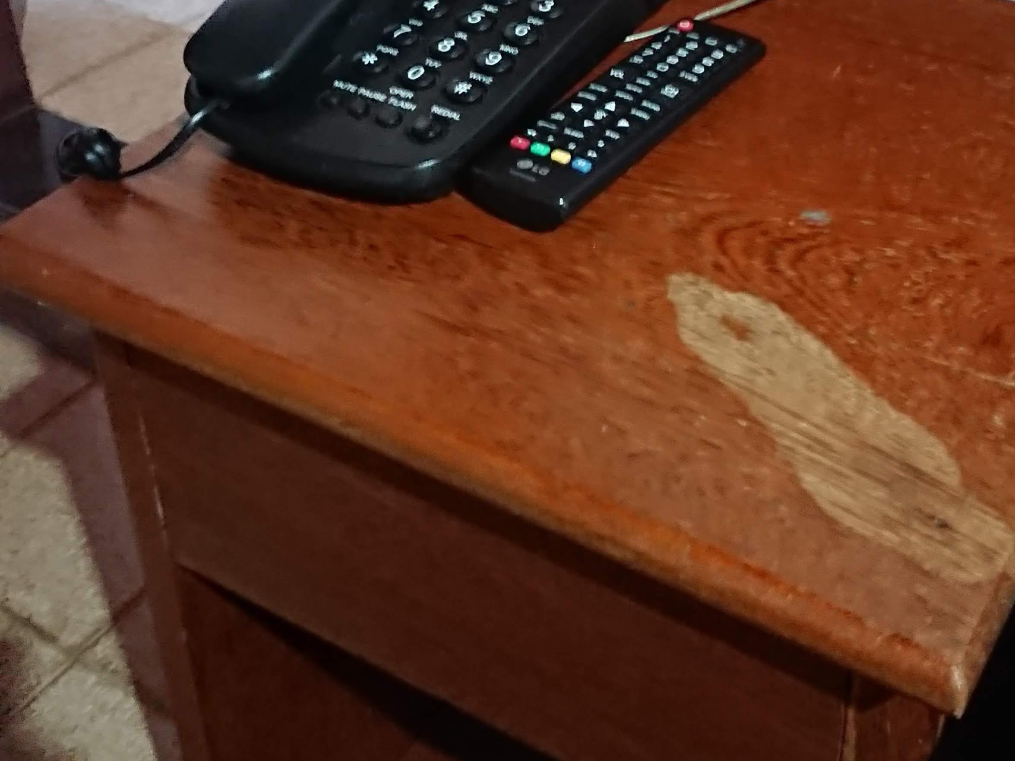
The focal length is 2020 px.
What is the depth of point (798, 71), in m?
0.843
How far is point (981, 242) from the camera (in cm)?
73.9
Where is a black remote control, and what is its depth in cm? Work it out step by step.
Pixel: (606, 124)
Edge pixels: (484, 209), (748, 34)
Span in pixels = √((748 − 484)² + (209 − 34)²) = 317 px
Physical span ≈ 12.1 cm
Distance from the camera = focal length × physical span ÷ span in pixels = 2020 × 12.1 ÷ 317 = 77.1 cm
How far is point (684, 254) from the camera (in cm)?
73.2
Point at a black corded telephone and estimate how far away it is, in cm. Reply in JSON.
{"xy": [406, 36], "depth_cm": 79.1}
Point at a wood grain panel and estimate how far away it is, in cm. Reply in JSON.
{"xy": [509, 619], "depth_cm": 71.7}
